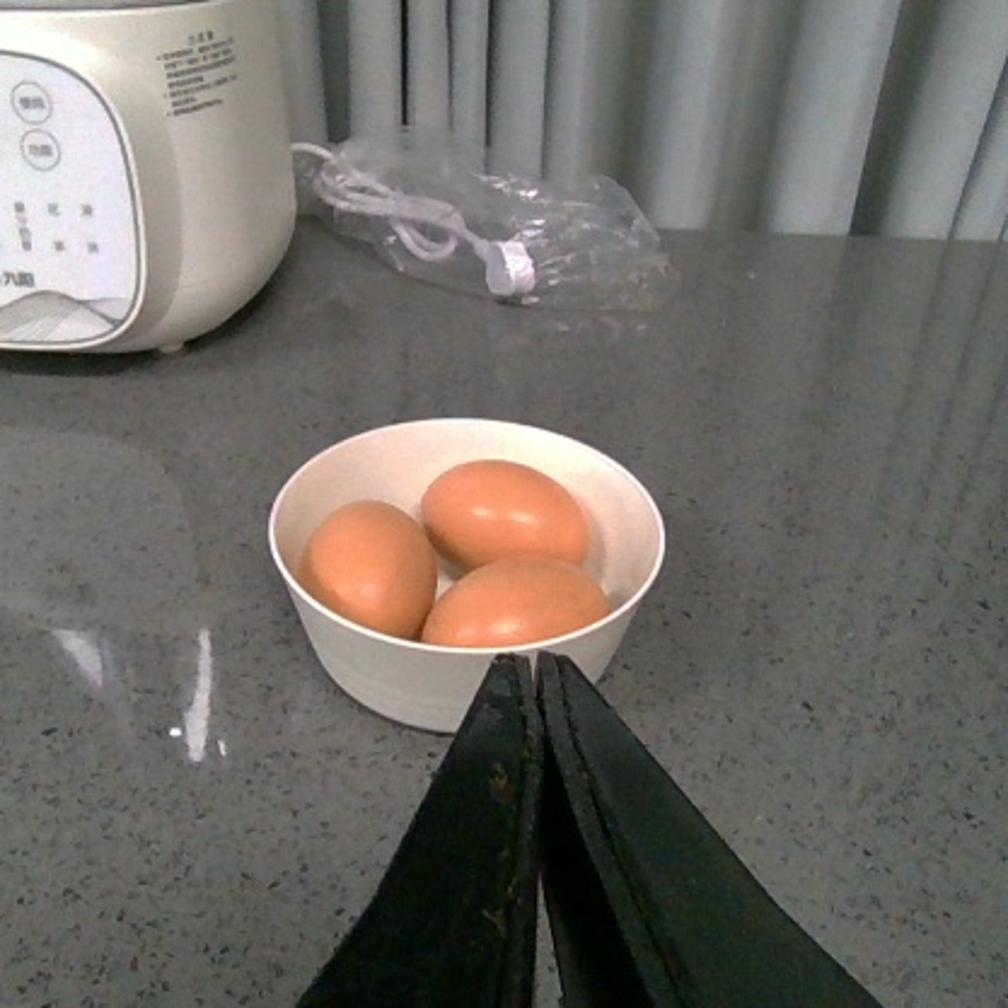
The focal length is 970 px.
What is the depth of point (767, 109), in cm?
67.0
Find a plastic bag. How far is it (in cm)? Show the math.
Position in the image: (511, 238)
Endpoints: (464, 291), (496, 175)
Span in the image = sqrt((496 - 464)^2 + (291 - 175)^2) = 120 px
Real span ≈ 7.0 cm
Distance = focal length * real span / span in the image = 970 * 7.0 / 120 = 56.6 cm
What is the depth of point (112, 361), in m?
0.491
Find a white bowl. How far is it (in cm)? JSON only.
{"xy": [419, 685], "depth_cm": 26.0}
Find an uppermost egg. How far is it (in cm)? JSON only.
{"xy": [489, 508], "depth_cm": 31.6}
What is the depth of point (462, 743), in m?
0.084
